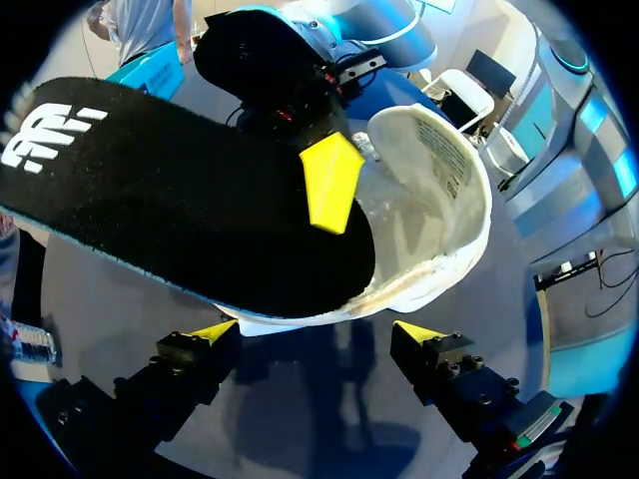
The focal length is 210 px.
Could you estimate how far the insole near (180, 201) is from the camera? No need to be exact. approximately 5 centimetres
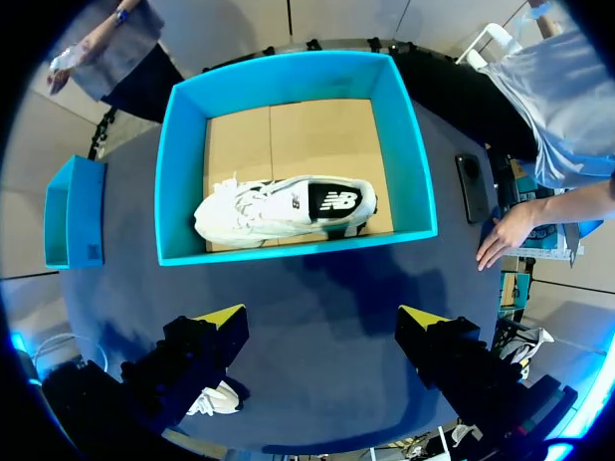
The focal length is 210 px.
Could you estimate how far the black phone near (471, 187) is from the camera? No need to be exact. approximately 36 centimetres
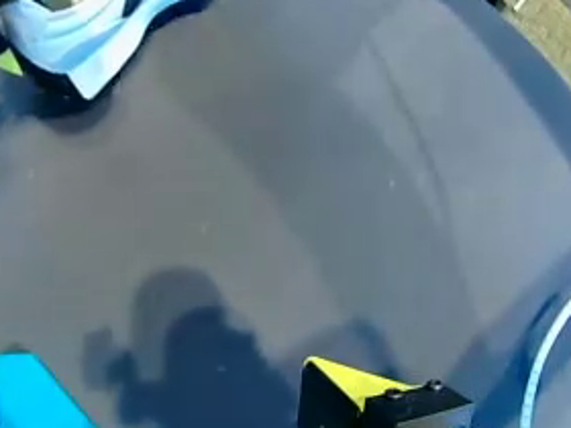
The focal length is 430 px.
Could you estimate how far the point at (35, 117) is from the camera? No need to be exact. approximately 33 centimetres
